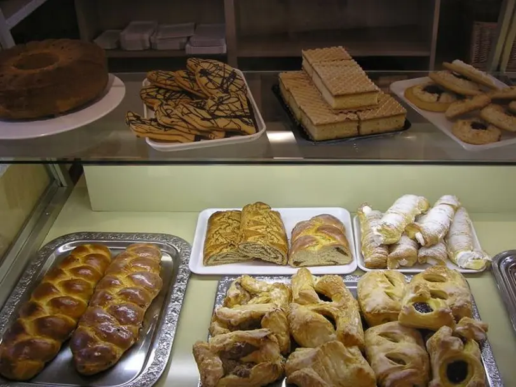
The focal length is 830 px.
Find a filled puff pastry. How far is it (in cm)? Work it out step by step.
Pixel: (253, 321)
Edges: (213, 316), (288, 326)
Size in the image = sqrt((288 - 213)^2 + (326 - 316)^2) = 76 px
Actual size: about 9.8 cm
Depth = focal length * actual size / size in the image = 830 * 9.8 / 76 = 107.0 cm
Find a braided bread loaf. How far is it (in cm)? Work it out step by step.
Pixel: (117, 309)
Edges: (82, 373), (152, 244)
Size in the image = sqrt((152 - 82)^2 + (373 - 244)^2) = 147 px
Actual size: about 19.6 cm
Depth = focal length * actual size / size in the image = 830 * 19.6 / 147 = 110.7 cm
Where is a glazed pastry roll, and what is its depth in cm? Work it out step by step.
Pixel: (370, 239)
Edges: (365, 204), (377, 268)
Size in the image = sqrt((377 - 365)^2 + (268 - 204)^2) = 65 px
Actual size: about 9.5 cm
Depth = focal length * actual size / size in the image = 830 * 9.5 / 65 = 121.3 cm
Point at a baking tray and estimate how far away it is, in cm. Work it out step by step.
Pixel: (265, 265)
Edges: (192, 253), (352, 236)
Size in the image = sqrt((352 - 192)^2 + (253 - 236)^2) = 161 px
Actual size: about 23.9 cm
Depth = focal length * actual size / size in the image = 830 * 23.9 / 161 = 123.2 cm
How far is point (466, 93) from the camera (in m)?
1.036
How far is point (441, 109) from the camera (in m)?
1.024
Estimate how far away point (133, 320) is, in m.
1.106
